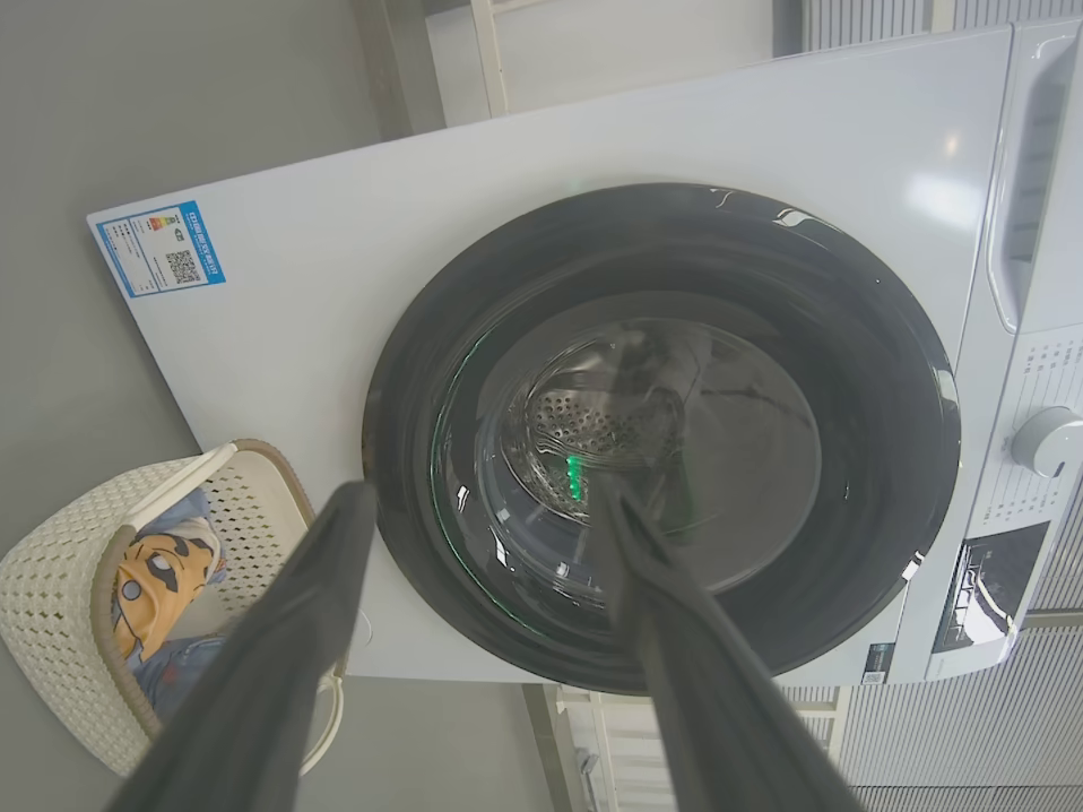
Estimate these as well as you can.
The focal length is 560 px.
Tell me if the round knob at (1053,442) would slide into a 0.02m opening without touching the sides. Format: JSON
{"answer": false}
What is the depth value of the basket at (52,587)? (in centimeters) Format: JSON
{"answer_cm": 36.1}
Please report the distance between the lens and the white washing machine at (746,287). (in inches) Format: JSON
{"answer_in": 15.5}
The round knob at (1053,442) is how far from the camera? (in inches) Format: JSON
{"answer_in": 16.5}
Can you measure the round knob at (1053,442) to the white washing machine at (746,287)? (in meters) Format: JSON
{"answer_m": 0.281}
